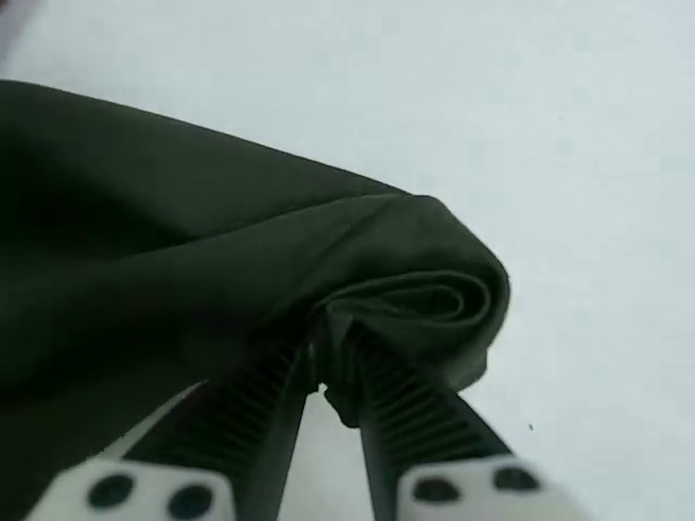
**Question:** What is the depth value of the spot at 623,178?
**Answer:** 14.7 cm

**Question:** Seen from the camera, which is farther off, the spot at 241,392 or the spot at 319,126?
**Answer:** the spot at 319,126

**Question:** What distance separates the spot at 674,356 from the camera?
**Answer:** 15.9 cm

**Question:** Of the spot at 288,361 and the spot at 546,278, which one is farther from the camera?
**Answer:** the spot at 546,278

